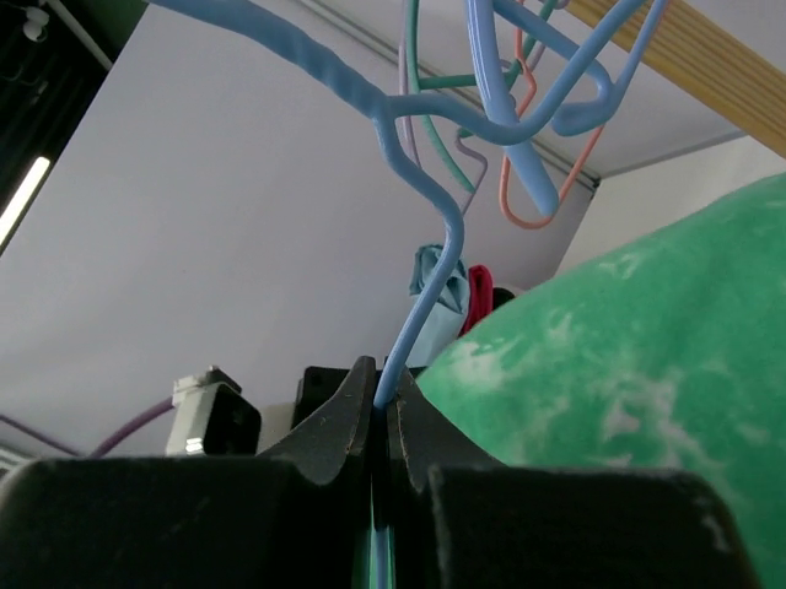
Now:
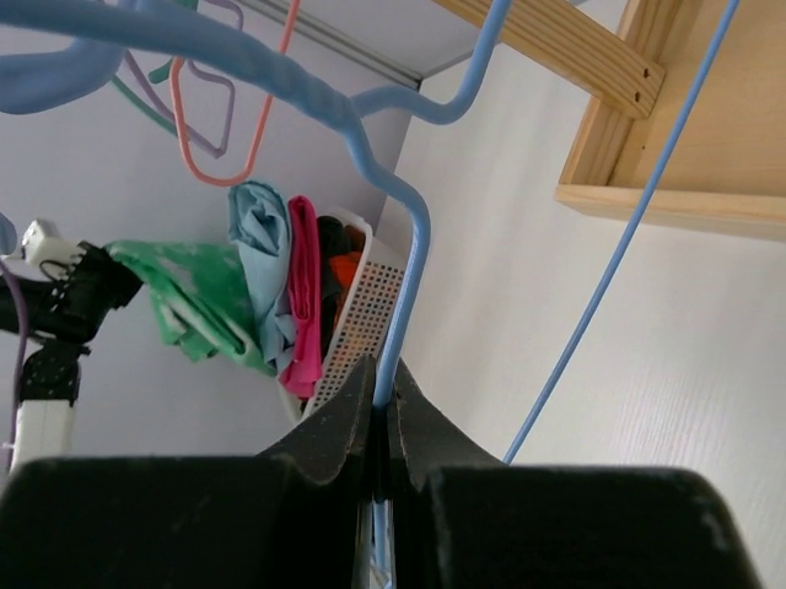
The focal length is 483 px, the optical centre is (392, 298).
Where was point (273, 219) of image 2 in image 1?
[456, 280]
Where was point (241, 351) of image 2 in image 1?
hidden
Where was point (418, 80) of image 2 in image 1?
[595, 179]
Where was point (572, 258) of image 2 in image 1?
out of view
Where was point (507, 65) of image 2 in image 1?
[709, 169]
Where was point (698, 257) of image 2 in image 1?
out of view
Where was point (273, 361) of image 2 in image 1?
hidden
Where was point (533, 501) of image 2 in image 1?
on the gripper
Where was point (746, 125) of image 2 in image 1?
out of view
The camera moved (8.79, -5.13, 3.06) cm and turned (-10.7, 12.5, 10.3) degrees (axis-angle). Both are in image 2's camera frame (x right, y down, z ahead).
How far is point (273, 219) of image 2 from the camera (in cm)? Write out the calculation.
Same point in image 1: (456, 280)
Lens distortion: small
Corrected for the turn = (456, 280) rotated by (10.7, -12.5, -10.3) degrees = (338, 186)
Parallax in x = 338 - 273 = 65 px
Pixels from centre = 338 - 392 = -54 px
Depth = (focal length * move right - pixels from centre * move ahead) / parallax = (483 * 8.79 - (-54) * 3.06) / 65 = (4245.57 - (-165.24)) / 65 = 4410.81 / 65 = 67.9 cm
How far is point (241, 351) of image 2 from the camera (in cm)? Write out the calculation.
Same point in image 1: hidden, so can't triangulate
Depth ≈ 70.5 cm
